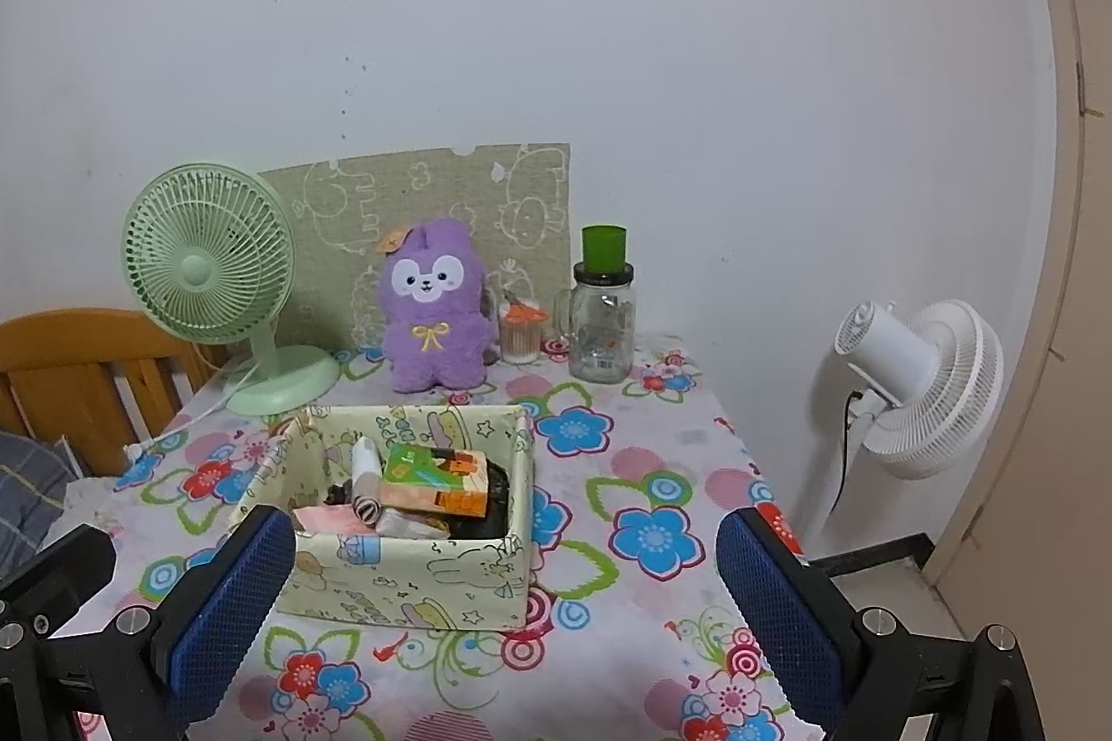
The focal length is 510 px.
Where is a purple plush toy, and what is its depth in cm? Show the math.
Pixel: (436, 334)
Edge pixels: (384, 311), (480, 301)
Span in pixels = √((480 - 384)² + (311 - 301)²) = 97 px
Physical span ≈ 12.3 cm
Distance = focal length · physical span / span in pixels = 510 · 12.3 / 97 = 64.7 cm
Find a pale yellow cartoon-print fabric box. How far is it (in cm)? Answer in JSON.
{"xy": [344, 578], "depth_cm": 29.4}
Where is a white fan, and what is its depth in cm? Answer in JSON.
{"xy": [933, 372], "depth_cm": 54.2}
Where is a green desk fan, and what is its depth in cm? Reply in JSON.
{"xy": [207, 233], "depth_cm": 45.7}
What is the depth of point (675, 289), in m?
0.717
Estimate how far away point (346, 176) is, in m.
0.648
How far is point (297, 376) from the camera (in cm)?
65.0
